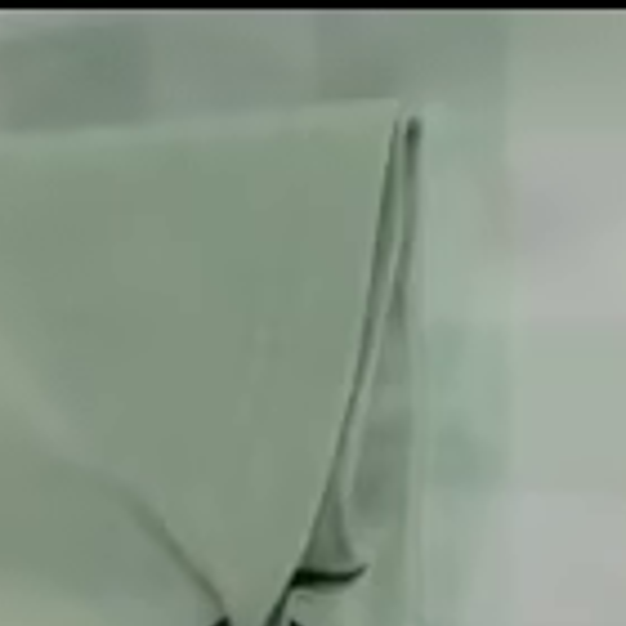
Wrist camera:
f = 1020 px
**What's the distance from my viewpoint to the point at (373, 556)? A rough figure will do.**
approx. 10 inches

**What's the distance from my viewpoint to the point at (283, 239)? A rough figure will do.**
approx. 10 inches

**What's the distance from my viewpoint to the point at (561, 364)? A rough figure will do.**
approx. 9 inches

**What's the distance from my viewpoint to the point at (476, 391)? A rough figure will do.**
approx. 10 inches

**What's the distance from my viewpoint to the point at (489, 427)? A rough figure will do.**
approx. 10 inches

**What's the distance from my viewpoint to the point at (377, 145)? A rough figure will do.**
approx. 9 inches

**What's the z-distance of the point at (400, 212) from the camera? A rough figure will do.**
approx. 9 inches

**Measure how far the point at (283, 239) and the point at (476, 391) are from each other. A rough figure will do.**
approx. 2 inches

